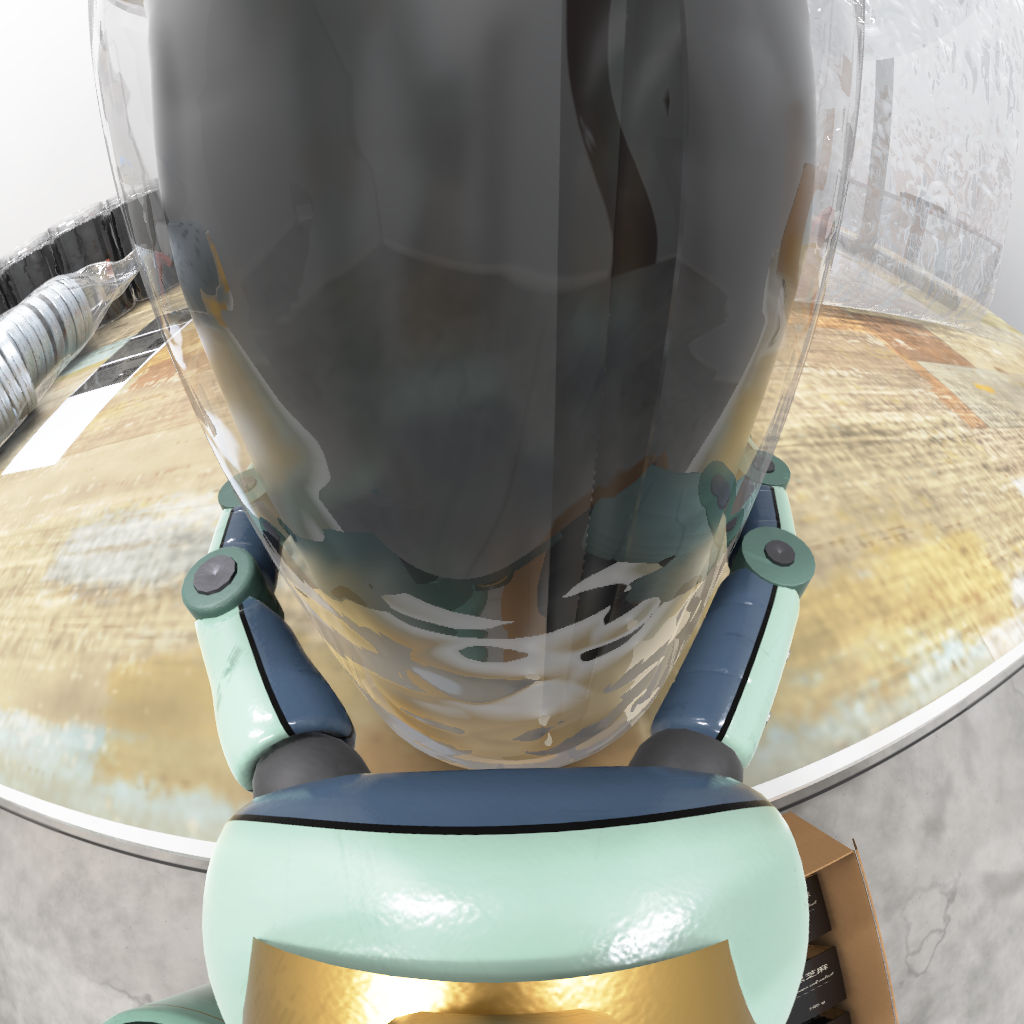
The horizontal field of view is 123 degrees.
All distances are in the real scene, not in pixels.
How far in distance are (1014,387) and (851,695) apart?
426 mm

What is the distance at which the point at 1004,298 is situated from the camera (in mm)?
865

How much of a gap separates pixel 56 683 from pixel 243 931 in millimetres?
171

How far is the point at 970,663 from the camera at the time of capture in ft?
0.335

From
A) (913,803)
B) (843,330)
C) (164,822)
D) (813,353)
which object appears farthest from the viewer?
(913,803)

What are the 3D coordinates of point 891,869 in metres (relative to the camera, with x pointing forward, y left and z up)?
(0.517, -0.729, -0.687)

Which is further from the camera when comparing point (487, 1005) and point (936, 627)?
point (936, 627)

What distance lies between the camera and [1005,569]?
125 mm

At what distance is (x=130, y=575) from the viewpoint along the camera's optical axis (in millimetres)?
143

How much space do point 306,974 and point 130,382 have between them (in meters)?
0.394

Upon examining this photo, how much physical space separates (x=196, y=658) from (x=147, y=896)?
3.365 ft

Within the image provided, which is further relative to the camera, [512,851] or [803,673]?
[803,673]

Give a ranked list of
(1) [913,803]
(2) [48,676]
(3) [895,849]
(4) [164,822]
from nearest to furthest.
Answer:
(4) [164,822]
(2) [48,676]
(3) [895,849]
(1) [913,803]

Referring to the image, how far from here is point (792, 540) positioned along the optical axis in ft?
0.198

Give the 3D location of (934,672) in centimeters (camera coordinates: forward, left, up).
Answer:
(10.3, -13.5, -5.1)

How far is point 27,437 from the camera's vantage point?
0.237 m

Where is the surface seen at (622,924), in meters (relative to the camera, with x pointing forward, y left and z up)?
(0.021, -0.007, -0.025)

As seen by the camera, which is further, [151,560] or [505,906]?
[151,560]

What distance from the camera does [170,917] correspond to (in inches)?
19.61

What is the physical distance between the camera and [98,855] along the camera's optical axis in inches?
21.48

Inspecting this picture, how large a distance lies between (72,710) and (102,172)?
4.274 ft

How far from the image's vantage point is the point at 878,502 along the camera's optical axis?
0.514 feet

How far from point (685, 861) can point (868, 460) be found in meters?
0.219
